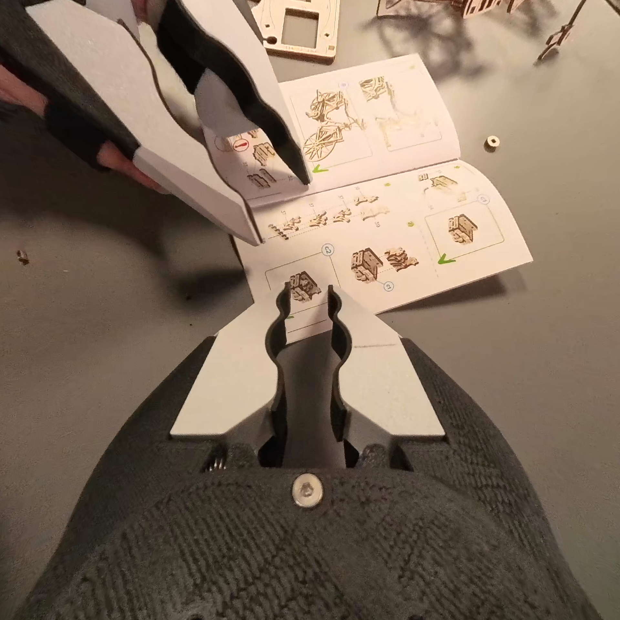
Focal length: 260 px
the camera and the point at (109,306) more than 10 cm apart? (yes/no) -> yes
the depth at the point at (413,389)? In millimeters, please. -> The camera is 75 mm from the point at (413,389).
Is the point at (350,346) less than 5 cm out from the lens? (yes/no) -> no
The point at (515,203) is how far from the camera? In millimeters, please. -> Maybe 180 mm.
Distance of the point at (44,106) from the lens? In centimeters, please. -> The point at (44,106) sits about 11.0 cm away.
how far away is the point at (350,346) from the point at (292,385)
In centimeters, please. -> I'd say 6.6 cm.
